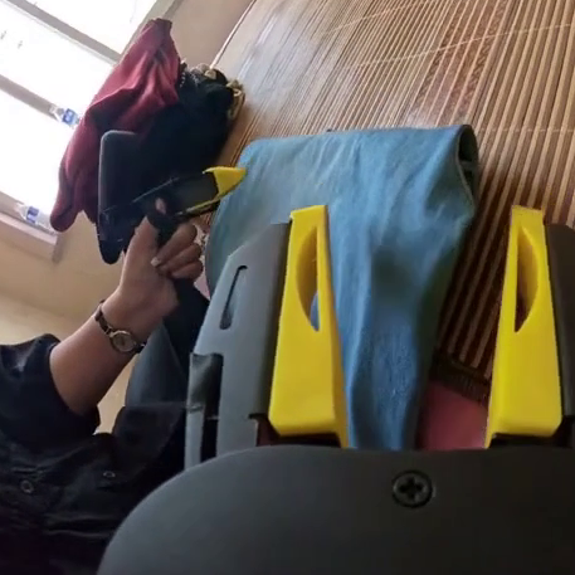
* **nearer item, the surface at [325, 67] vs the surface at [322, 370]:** The surface at [322, 370]
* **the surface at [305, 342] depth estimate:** 3.2 inches
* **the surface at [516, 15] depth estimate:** 6.5 inches
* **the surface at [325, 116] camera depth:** 13.6 inches
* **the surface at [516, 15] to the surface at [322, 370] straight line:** 10.8 inches
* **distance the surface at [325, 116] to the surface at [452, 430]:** 12.5 inches
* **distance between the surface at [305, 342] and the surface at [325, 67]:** 16.4 inches
